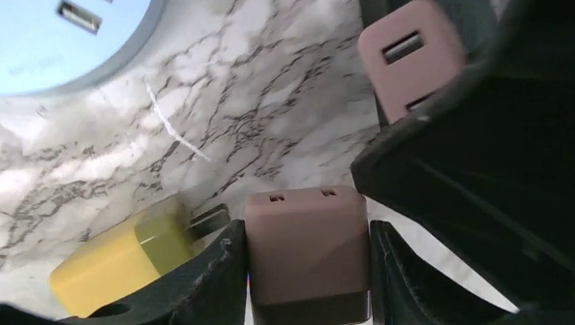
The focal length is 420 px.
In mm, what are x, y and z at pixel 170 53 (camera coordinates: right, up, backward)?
(-48, 45, -183)

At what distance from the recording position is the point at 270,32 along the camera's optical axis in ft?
0.62

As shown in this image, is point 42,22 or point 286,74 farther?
point 286,74

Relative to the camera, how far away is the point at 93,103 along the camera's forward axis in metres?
0.18

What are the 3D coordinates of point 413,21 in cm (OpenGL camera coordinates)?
(3.6, 4.0, -11.6)

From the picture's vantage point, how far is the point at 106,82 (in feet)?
0.59

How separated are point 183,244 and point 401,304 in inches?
3.45

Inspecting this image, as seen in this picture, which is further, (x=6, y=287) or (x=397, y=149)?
(x=6, y=287)

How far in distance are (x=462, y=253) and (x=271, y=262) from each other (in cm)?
5.8

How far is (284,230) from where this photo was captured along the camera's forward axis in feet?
0.43

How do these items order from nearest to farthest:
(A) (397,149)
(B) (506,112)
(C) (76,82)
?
(B) (506,112) → (A) (397,149) → (C) (76,82)

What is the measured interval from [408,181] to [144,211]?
0.382ft

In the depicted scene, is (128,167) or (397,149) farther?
(128,167)

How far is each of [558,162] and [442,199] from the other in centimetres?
3.6

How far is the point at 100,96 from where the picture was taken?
17.9 centimetres

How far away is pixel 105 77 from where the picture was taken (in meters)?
0.18

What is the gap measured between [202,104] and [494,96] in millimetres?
132

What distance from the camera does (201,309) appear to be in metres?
0.09

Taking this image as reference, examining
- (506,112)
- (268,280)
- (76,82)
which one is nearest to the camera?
(506,112)

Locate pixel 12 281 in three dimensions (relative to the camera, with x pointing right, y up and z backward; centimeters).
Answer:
(-11.0, -4.8, -17.9)

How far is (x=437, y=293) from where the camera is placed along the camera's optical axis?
3.15 inches

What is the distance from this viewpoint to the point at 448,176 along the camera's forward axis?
0.10m
